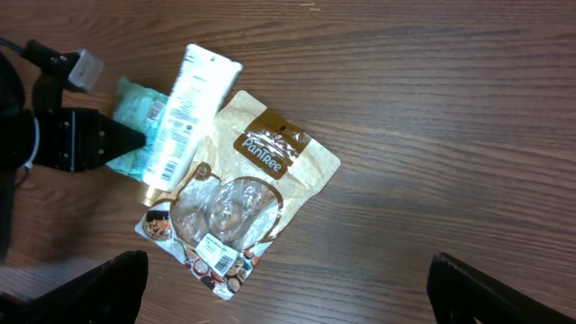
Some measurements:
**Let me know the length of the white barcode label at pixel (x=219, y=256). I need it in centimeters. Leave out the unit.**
4.9

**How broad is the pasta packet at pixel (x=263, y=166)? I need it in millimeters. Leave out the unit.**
144

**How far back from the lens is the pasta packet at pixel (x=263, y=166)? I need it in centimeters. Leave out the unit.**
34.7

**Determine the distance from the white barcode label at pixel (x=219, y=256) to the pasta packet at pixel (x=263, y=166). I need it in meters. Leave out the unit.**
0.126

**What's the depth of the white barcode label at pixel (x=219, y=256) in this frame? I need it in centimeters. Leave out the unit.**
36.4

